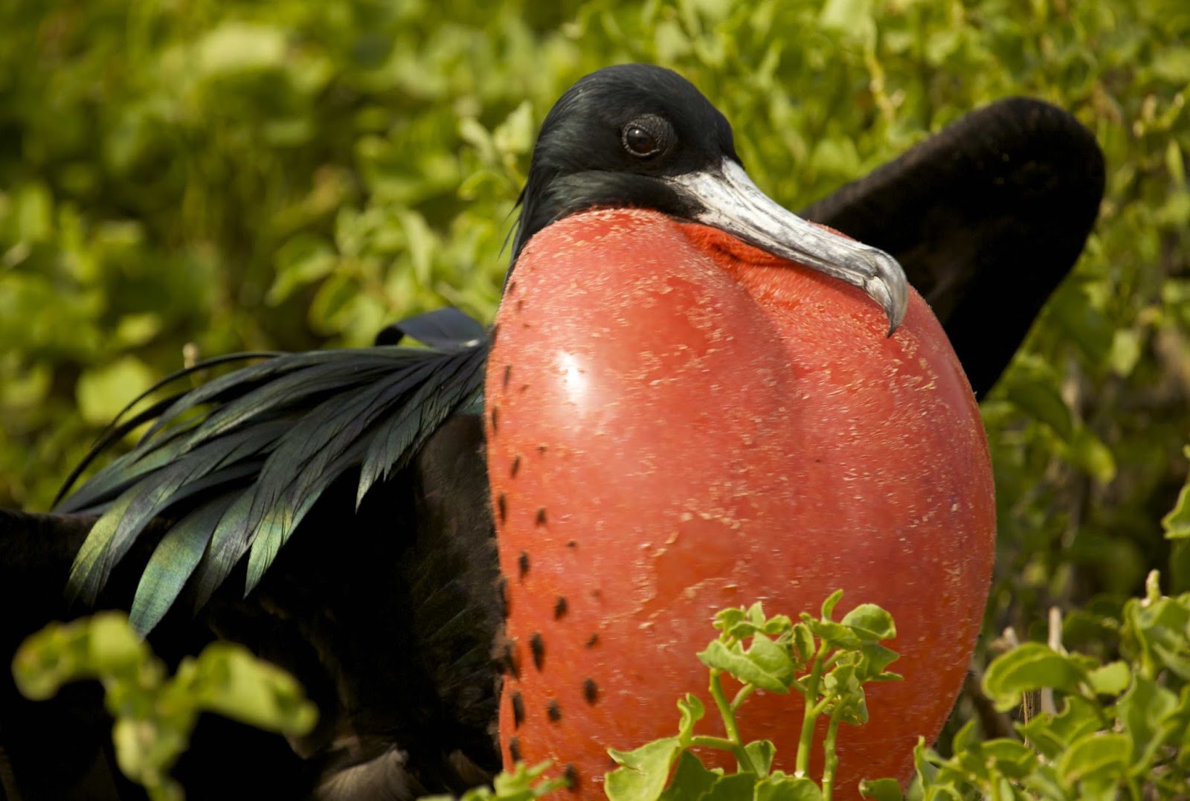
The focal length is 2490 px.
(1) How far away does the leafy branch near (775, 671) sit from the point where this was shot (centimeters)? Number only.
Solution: 95
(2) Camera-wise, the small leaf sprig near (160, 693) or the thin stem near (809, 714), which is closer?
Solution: small leaf sprig
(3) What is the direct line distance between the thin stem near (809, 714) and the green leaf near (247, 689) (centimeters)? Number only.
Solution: 25
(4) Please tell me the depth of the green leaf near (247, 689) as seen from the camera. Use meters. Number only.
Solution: 0.81
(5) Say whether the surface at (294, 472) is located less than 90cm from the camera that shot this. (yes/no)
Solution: no
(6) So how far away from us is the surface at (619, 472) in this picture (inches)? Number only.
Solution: 41
